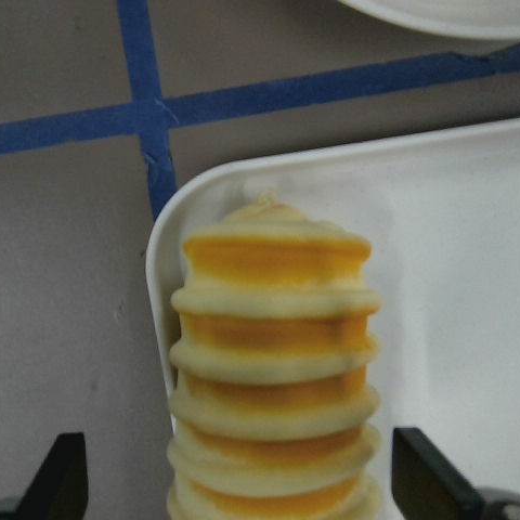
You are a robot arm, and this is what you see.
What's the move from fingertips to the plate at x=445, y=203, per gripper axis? To bring the fingertips to the plate at x=445, y=203, the gripper must move 72 mm right, 77 mm up and 17 mm forward.
